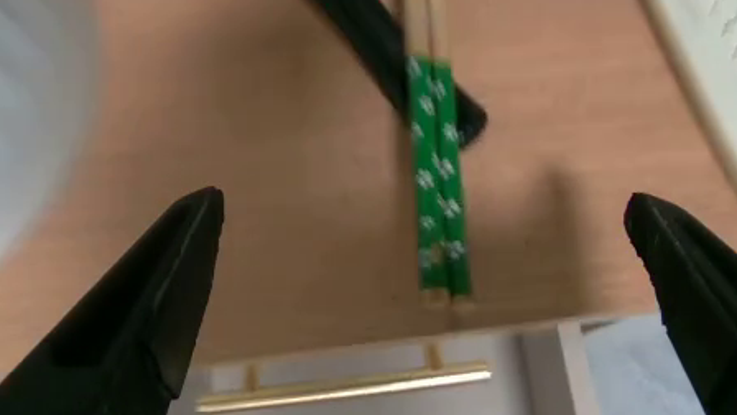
Compute the depth of the green-ended chopsticks @ (433, 172) in camera coordinates.
~0.150m
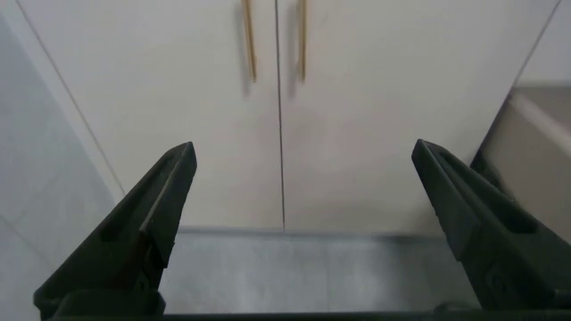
Compute the depth of the point at (212, 190) in camera coordinates.
~0.613m
